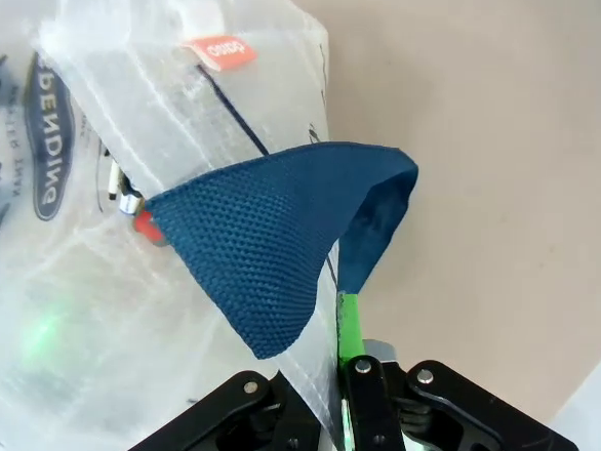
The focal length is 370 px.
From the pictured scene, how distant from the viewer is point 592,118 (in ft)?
1.00

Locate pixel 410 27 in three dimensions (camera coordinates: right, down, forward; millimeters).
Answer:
(101, -184, 301)

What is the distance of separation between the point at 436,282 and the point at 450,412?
331 millimetres

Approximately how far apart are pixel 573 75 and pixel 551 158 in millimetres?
96

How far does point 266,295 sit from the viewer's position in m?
0.08

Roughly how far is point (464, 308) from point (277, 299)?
1.261ft

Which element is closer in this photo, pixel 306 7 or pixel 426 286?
pixel 306 7

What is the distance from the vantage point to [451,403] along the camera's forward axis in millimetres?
84

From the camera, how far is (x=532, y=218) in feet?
1.16

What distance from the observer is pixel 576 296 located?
0.38 metres

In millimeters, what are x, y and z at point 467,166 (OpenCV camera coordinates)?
(166, -60, 344)

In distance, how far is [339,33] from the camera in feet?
1.02

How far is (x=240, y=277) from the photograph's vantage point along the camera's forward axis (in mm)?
77

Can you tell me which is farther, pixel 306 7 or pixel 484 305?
pixel 484 305

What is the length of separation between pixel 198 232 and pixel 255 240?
1.2 centimetres

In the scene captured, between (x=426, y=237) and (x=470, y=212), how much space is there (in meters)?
0.05

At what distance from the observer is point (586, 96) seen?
11.69 inches

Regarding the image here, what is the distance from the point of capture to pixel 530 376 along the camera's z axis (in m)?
0.43

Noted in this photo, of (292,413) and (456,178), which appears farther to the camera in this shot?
(456,178)

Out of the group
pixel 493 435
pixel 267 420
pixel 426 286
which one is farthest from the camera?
pixel 426 286

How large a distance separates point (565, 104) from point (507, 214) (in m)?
0.14

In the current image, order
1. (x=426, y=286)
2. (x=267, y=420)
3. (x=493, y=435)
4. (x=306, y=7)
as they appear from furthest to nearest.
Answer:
(x=426, y=286) > (x=306, y=7) > (x=267, y=420) > (x=493, y=435)

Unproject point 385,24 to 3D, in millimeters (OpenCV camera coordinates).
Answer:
(77, -186, 303)
